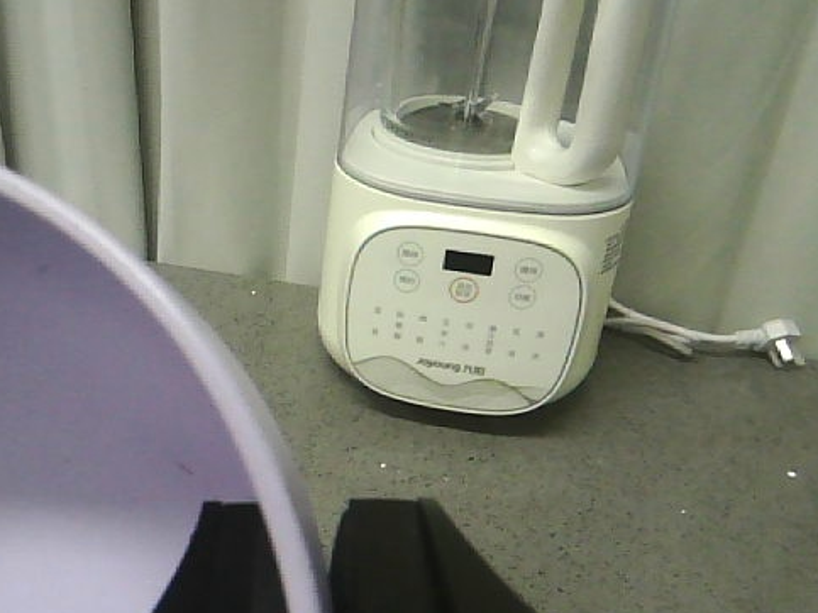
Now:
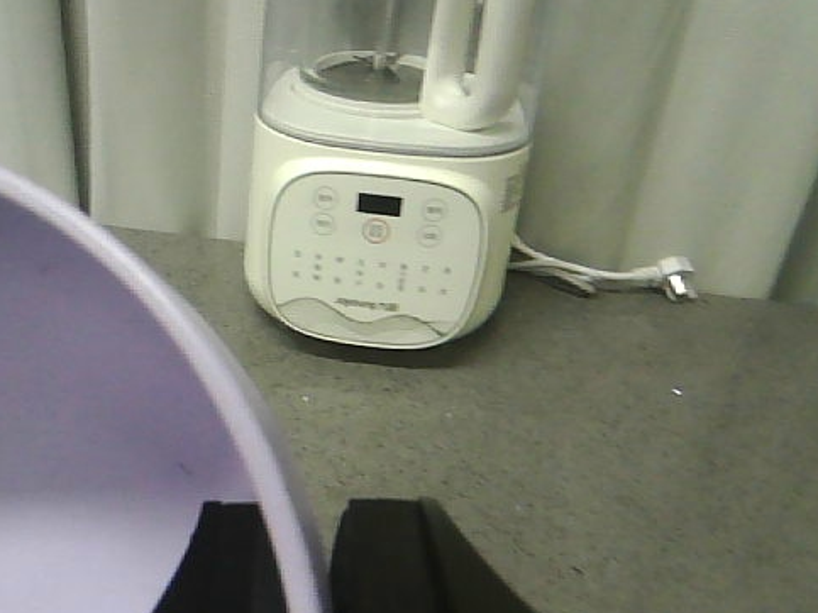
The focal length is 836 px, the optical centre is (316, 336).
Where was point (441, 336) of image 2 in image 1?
[531, 403]
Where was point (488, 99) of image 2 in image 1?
[589, 152]
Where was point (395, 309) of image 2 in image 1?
[481, 372]
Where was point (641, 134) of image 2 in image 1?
[746, 187]
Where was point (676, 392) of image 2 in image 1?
[791, 474]
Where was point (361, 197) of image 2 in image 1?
[449, 254]
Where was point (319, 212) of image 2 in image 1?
[402, 268]
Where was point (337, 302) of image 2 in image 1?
[419, 362]
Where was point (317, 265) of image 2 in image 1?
[398, 322]
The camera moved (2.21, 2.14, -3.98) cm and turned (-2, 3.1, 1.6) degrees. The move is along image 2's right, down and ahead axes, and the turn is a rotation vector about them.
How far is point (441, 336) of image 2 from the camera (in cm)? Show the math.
Match in image 1: (531, 403)
Lens distortion: small
Without the rotation = (531, 403) rotated by (2, -3.1, -1.6) degrees = (484, 368)
Parallax in x = 484 − 441 = 43 px
Pixels from centre = 484 − 316 = 168 px
Depth = (focal length × move right − pixels from centre × move ahead) ÷ parallax = (836 × 2.21 − 168 × (-3.98)) ÷ 43 = (1847.56 − (-668.64)) ÷ 43 = 2516.2 ÷ 43 = 58.5 cm
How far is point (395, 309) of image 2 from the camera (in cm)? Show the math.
Match in image 1: (481, 372)
Lens distortion: small
Without the rotation = (481, 372) rotated by (2, -3.1, -1.6) degrees = (435, 339)
Parallax in x = 435 − 395 = 40 px
Pixels from centre = 435 − 316 = 119 px
Depth = (focal length × move right − pixels from centre × move ahead) ÷ parallax = (836 × 2.21 − 119 × (-3.98)) ÷ 40 = (1847.56 − (-473.62)) ÷ 40 = 2321.18 ÷ 40 = 58.0 cm
